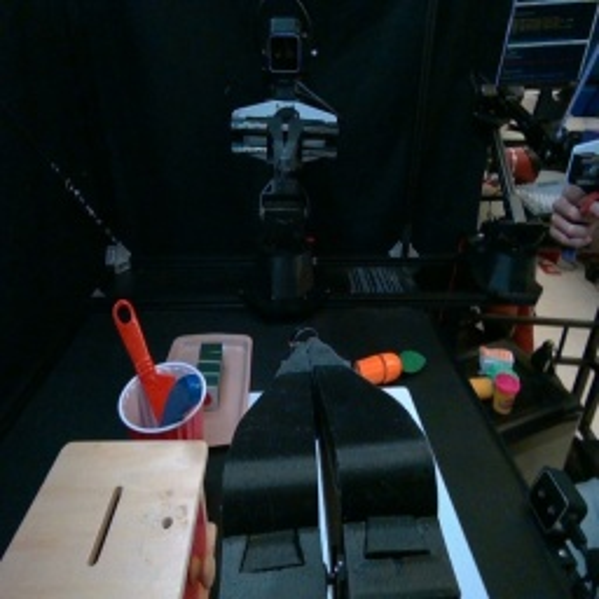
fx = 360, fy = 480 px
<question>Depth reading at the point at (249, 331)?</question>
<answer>71.4cm</answer>
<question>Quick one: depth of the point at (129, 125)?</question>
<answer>82.8cm</answer>
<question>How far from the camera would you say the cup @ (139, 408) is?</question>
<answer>44.4cm</answer>
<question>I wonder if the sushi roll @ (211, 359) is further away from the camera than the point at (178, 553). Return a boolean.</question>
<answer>true</answer>
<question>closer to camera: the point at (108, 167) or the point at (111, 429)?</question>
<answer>the point at (111, 429)</answer>
